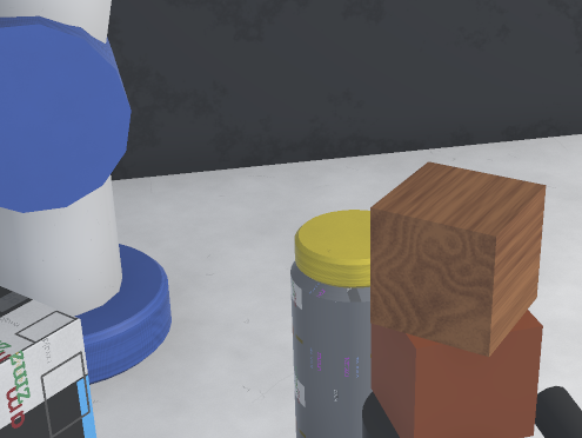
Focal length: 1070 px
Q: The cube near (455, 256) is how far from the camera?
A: 25.0 centimeters
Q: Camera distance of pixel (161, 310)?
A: 68.2 centimeters
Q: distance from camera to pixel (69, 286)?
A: 65.3 centimeters
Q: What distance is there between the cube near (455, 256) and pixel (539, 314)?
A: 48.2 centimeters
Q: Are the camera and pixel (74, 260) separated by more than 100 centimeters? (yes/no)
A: No
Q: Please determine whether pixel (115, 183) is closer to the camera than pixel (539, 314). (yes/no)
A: No
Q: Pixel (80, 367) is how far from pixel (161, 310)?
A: 31.2 centimeters
